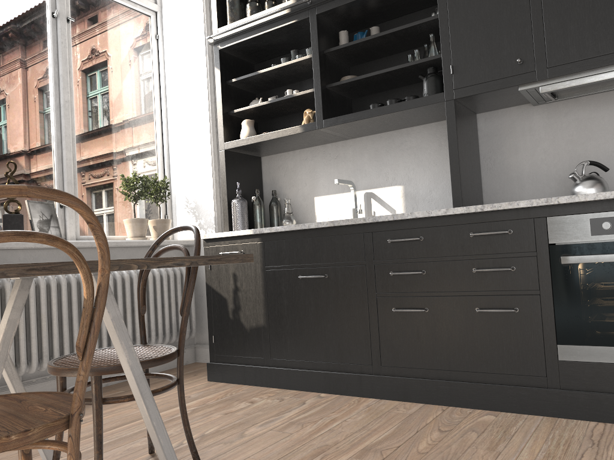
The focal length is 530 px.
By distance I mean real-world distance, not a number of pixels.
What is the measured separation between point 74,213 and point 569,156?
309 cm

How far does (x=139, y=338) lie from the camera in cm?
351

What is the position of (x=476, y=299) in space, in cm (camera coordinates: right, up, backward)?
(80, -30, -249)

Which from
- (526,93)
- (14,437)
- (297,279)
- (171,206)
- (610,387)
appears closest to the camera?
(14,437)

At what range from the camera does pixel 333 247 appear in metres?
2.93

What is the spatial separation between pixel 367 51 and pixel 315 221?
117 cm

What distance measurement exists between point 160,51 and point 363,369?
3.09m

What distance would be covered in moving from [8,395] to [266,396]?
5.74 ft

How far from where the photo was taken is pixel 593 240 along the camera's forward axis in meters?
2.23

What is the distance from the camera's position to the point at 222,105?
3.66 metres

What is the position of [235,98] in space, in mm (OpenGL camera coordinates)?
(-509, 968, -3779)

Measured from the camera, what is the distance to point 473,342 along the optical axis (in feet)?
8.21

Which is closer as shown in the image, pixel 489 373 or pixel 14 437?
pixel 14 437

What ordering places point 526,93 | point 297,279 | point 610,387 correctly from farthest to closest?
point 297,279 > point 526,93 > point 610,387

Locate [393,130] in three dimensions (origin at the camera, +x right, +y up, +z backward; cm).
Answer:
(55, 66, -337)

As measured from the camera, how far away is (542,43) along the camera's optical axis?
8.28ft

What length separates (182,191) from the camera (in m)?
4.25

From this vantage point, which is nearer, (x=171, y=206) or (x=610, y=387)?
(x=610, y=387)

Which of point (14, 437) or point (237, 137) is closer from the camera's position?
point (14, 437)

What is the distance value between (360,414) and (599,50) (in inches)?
78.4

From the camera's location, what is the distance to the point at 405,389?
2.68m

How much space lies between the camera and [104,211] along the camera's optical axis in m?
3.85

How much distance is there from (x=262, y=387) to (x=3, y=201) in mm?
1948
